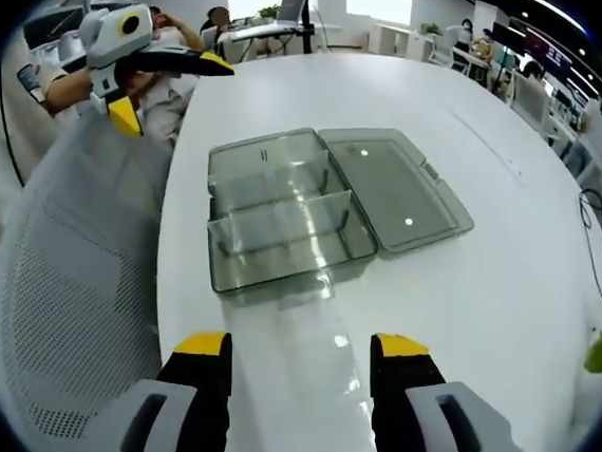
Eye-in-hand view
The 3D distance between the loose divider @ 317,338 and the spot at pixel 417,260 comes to 11 cm.
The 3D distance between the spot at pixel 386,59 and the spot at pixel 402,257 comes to 81 cm.
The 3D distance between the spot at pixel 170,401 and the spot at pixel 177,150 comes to 35 cm.
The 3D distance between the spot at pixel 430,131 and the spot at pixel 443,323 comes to 31 cm.
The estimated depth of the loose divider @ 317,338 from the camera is 15 cm.
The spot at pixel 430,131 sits 31 cm from the camera.
